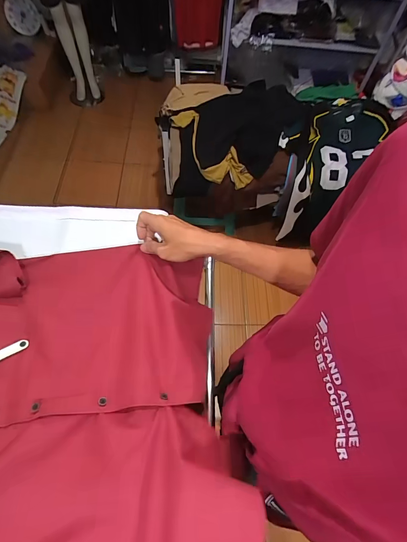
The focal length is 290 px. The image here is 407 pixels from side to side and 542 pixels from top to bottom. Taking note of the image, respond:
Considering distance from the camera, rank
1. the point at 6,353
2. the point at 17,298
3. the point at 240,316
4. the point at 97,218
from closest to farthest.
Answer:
the point at 6,353 < the point at 17,298 < the point at 97,218 < the point at 240,316

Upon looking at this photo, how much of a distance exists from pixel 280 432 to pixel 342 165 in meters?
1.30

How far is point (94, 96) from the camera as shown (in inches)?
92.36

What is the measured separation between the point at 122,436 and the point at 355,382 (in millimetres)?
305

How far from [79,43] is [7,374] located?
2.50 meters

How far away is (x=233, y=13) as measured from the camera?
72.01 inches

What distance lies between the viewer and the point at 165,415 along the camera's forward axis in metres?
0.40

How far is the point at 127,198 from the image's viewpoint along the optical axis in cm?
198.1

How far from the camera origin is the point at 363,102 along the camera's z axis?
53.73 inches

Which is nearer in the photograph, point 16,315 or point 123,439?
point 123,439

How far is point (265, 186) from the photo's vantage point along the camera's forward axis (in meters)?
1.35

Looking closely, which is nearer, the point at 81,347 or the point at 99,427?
the point at 99,427

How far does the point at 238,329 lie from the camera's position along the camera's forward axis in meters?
1.55

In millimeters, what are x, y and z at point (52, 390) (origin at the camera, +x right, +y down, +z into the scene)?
(-214, 170, 417)

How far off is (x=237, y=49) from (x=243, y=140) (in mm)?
1109

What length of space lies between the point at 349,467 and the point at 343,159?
1.37 metres

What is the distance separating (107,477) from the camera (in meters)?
0.36

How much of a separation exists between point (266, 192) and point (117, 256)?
1042 millimetres

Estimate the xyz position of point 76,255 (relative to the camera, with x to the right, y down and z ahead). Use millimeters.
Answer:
(-222, -27, 520)

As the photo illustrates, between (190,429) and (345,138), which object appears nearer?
(190,429)

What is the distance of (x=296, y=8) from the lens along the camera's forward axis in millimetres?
1836

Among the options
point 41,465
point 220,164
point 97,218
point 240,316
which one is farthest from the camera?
point 240,316

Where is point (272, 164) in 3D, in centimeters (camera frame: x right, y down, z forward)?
(30.7, -47.2, 130.9)
